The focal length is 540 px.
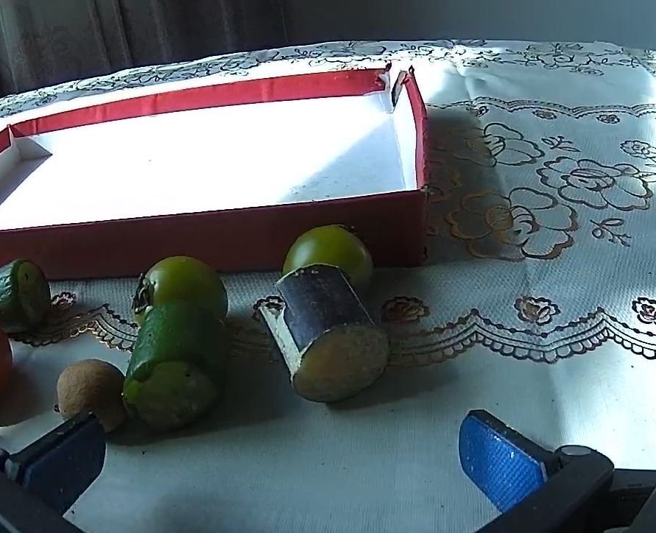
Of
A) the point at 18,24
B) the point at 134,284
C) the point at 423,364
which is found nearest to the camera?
the point at 423,364

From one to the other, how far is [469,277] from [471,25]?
1088 mm

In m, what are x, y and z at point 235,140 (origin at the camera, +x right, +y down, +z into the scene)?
(-0.063, -0.088, 0.374)

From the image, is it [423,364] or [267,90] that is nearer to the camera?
[423,364]

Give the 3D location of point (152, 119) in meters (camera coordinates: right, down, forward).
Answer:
(-0.132, -0.113, 0.396)

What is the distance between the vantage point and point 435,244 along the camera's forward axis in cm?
25.3

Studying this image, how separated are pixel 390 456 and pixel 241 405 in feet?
0.179

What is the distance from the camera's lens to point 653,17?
946 mm

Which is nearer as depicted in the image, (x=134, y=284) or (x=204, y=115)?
(x=134, y=284)

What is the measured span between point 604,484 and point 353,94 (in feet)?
1.133

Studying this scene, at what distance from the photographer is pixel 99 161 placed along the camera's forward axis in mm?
378

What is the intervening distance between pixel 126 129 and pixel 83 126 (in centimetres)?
3.9

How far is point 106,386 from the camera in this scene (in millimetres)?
168

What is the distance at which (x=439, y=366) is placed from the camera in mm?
190

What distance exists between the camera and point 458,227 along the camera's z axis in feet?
0.864

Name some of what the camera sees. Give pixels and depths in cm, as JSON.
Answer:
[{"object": "tabletop", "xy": [619, 355], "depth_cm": 18.2}, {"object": "red tray", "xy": [154, 238], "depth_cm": 23.3}, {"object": "green cut chunk", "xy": [177, 366], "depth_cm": 16.3}]

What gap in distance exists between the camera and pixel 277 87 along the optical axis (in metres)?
0.384

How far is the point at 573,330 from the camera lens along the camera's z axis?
0.641ft
